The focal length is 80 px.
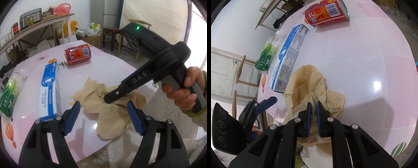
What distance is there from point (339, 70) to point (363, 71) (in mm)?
38

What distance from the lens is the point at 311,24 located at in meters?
0.15

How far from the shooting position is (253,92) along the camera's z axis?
4.319ft

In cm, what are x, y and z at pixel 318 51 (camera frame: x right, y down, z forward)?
(1.1, -7.1, 15.5)

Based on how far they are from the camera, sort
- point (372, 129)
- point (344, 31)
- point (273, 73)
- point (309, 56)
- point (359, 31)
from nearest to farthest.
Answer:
point (372, 129)
point (359, 31)
point (344, 31)
point (309, 56)
point (273, 73)

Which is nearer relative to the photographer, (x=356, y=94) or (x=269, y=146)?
(x=269, y=146)

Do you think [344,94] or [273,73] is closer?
[344,94]

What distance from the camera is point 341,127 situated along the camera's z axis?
6.3 centimetres

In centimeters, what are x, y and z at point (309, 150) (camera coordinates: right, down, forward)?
(-1.0, 16.8, 15.3)

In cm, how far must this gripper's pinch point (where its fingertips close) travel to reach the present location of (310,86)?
3.6

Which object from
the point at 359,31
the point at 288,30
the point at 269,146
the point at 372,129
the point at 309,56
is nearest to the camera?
the point at 269,146

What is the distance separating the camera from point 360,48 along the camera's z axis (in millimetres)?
101

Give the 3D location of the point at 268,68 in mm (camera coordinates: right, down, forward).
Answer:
(-221, -85, 336)

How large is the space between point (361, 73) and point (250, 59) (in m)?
1.64

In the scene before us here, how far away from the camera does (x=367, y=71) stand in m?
0.09

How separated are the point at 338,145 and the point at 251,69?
1.85 meters

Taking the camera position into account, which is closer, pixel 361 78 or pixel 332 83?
pixel 361 78

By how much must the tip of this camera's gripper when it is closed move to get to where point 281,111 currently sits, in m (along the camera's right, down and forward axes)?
(-0.087, 0.034, 0.065)

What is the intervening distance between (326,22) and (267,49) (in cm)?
27.8

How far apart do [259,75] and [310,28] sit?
32.22 inches

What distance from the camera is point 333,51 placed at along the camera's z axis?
132 millimetres

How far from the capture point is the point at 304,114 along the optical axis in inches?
3.54

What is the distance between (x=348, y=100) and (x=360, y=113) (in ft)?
0.08

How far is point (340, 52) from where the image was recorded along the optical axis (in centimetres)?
12.2

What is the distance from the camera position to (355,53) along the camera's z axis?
0.345ft

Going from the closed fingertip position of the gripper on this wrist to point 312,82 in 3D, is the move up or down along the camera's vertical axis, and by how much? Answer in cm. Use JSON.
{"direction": "up", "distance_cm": 4.0}

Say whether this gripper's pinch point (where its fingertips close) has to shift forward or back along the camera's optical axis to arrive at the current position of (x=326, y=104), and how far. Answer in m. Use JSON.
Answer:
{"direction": "back", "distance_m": 0.020}
